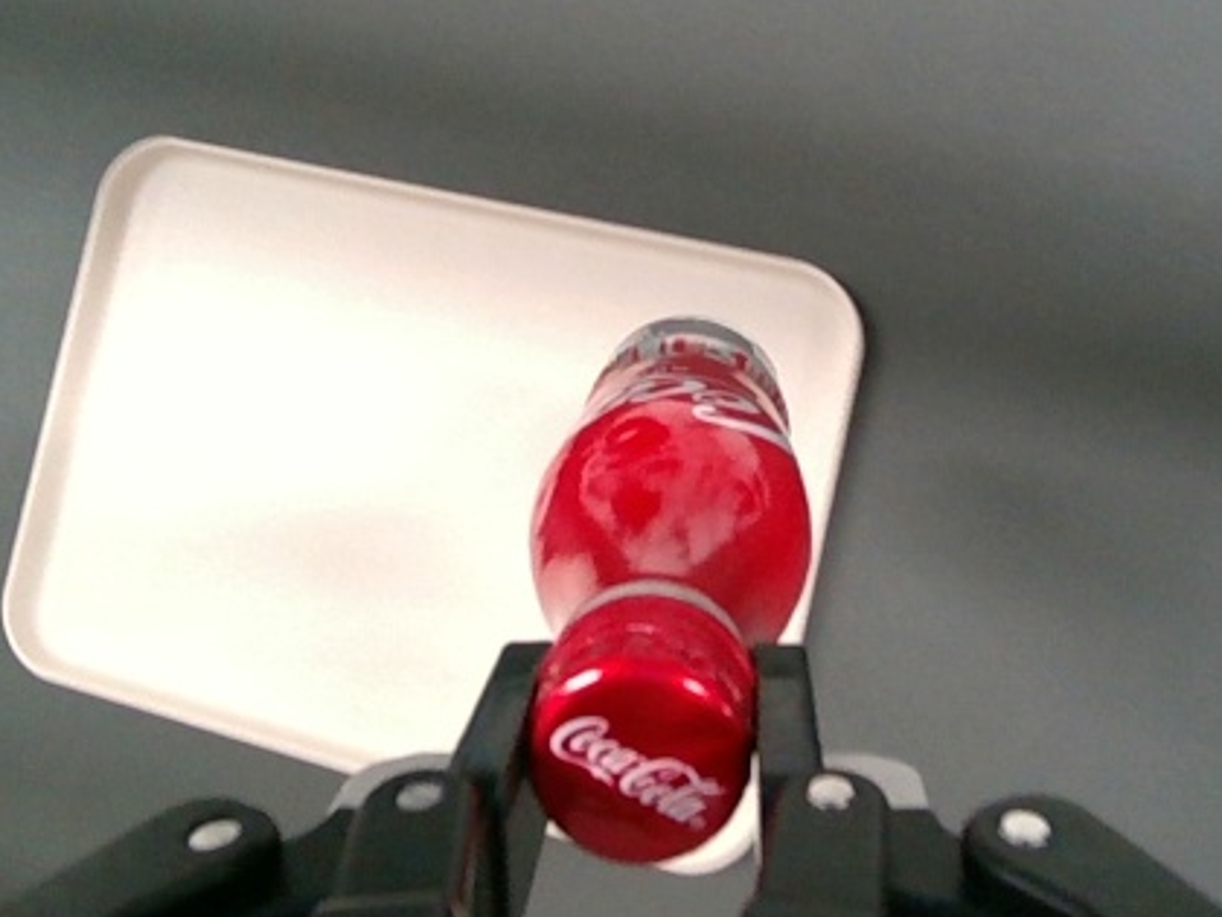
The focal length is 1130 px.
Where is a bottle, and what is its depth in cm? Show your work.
Location: (673, 522)
Endpoints: (535, 587), (800, 591)
Apparent size = sqrt((800 - 535)^2 + (591 - 587)^2) = 265 px
Physical size: about 4.4 cm
Depth = focal length * physical size / apparent size = 1130 * 4.4 / 265 = 18.8 cm
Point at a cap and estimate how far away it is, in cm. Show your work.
Location: (641, 726)
Endpoints: (643, 586), (643, 860)
Apparent size = 860 - 586 = 274 px
Physical size: about 3.1 cm
Depth = focal length * physical size / apparent size = 1130 * 3.1 / 274 = 12.8 cm
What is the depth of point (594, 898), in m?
0.50
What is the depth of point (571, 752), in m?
0.13
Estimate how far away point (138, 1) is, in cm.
56.7
